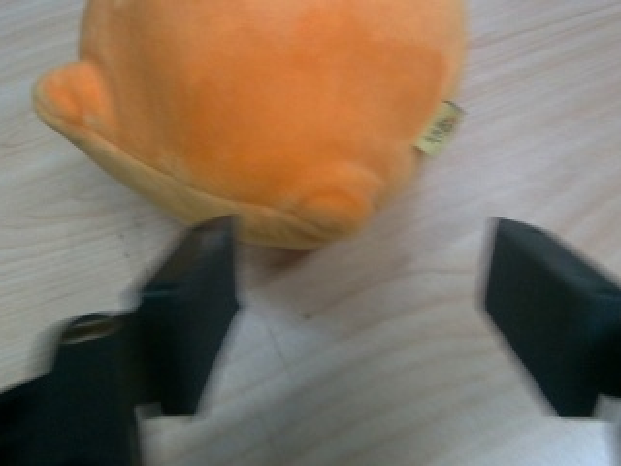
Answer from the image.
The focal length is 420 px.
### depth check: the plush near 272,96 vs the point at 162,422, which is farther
The point at 162,422.

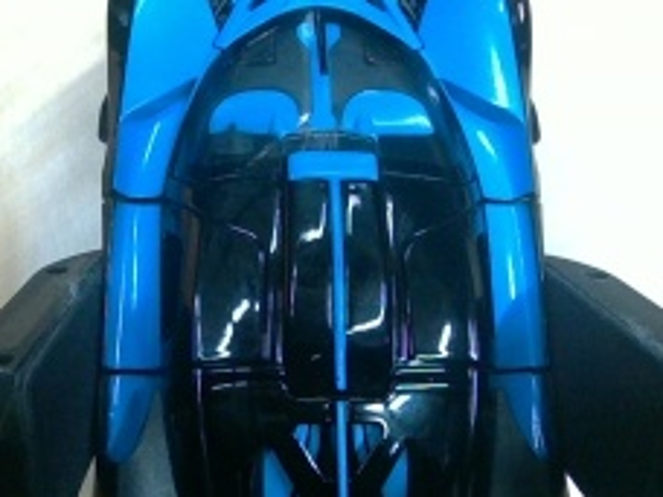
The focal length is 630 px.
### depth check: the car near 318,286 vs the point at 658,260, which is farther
The point at 658,260.

